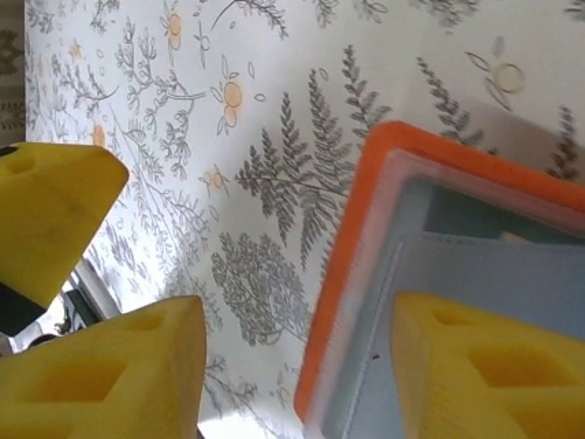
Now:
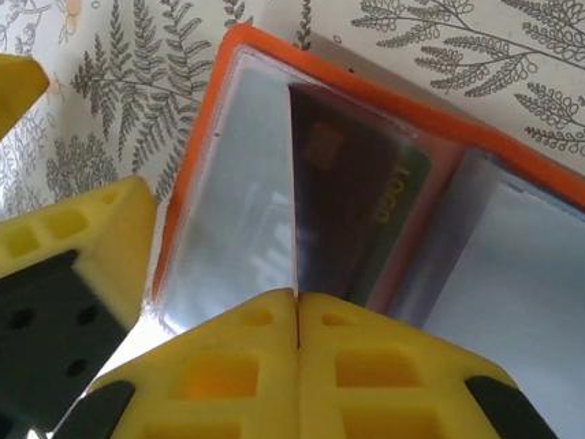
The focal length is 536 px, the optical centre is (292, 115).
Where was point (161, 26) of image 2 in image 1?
[350, 129]
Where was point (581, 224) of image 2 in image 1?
out of view
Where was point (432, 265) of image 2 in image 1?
out of view
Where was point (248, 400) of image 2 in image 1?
on the gripper
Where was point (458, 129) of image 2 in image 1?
out of view
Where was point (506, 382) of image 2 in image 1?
on the gripper
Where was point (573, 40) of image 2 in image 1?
out of view
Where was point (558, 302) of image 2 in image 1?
out of view
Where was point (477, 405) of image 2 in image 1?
on the gripper
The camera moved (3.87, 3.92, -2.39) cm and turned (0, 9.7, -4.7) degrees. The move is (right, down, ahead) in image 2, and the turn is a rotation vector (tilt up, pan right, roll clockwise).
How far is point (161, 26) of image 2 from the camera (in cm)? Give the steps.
Match in image 1: (350, 129)
Lens distortion: small
Without the rotation = (350, 129) rotated by (0, -9.7, 4.7) degrees = (258, 130)
Disparity in y = 130 - 26 = 104 px
Pixels from centre = 130 - 115 = 15 px
Depth = (focal length * move down - pixels from centre * move ahead) / disparity = (536 * 3.92 - 15 * (-2.39)) / 104 = (2101.12 - (-35.85)) / 104 = 2136.97 / 104 = 20.5 cm
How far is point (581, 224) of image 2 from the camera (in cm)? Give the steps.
Match in image 1: out of view, so can't triangulate
Estimated depth: about 10.4 cm
